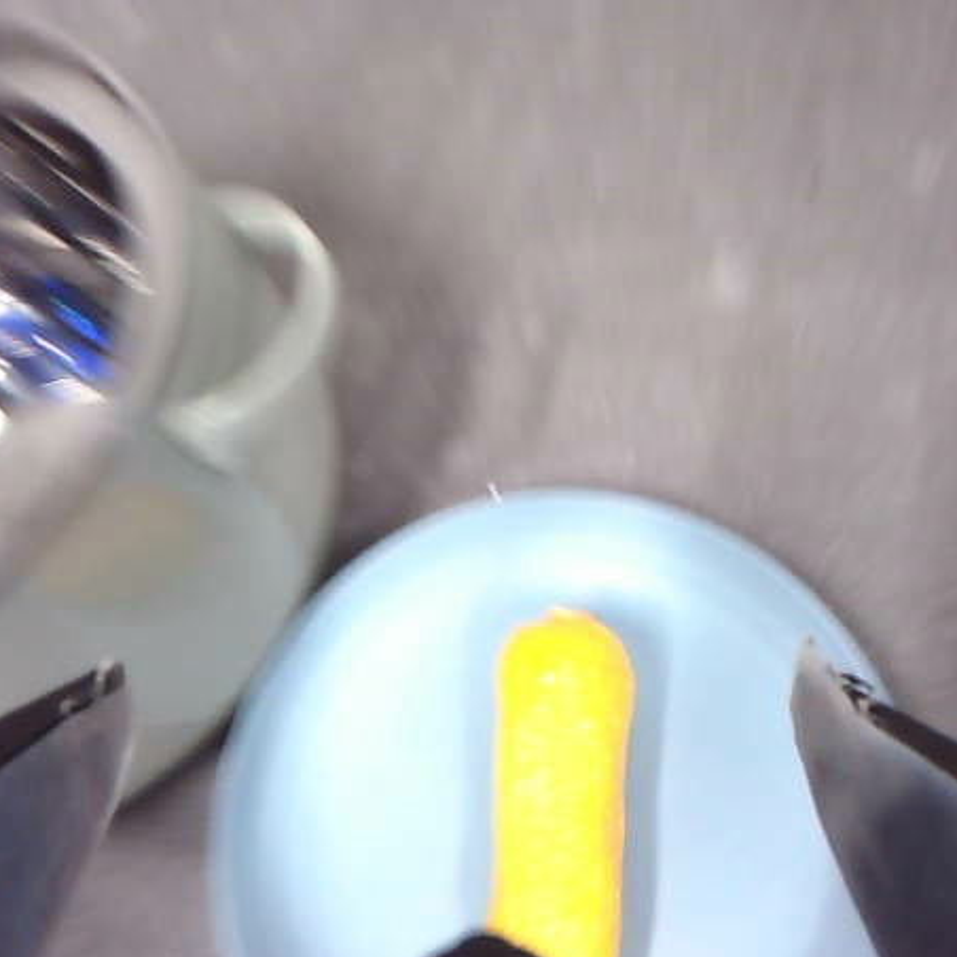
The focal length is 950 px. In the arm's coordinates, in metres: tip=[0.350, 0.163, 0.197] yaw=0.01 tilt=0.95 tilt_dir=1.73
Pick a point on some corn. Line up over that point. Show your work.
Corn: at (564, 786)
Going straight down, the gripper lands at: (570, 885)
Offset right in the picture ≈ 0.000 m
Offset up in the picture ≈ 0.024 m
Picture right, in the arm's axes = (cos(yaw), sin(yaw)) = (cos(0.01), sin(0.01)) = (1.000, 0.010)
Picture up, in the arm's axes = (-sin(yaw), cos(yaw)) = (-0.010, 1.000)
Move = offset right · picture right + offset up · picture up = 0.000 · (1.000, 0.010) + 0.024 · (-0.010, 1.000) = (0.000, 0.024) m
Goal = tip + move = (0.350, 0.163) + (0.000, 0.024) = (0.350, 0.187) m
Length of the move = √(0.000² + 0.024²) = 0.024 m
Lined up already (within 0.02 m)? 0.024 ≥ 0.02, so no
